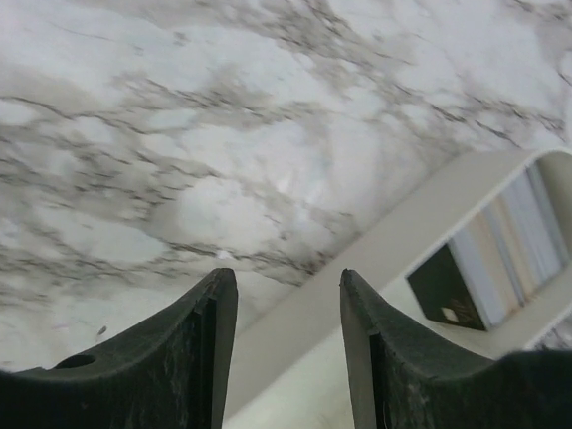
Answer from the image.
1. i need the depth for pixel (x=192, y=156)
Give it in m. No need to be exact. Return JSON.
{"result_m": 0.27}
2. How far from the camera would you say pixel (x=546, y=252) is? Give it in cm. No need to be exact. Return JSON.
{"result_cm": 28}
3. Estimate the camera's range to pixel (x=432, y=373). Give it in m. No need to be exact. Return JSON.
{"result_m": 0.06}
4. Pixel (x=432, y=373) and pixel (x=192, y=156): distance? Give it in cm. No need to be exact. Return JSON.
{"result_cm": 23}
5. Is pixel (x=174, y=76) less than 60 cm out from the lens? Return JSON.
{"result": true}
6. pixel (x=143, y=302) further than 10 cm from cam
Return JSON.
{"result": true}
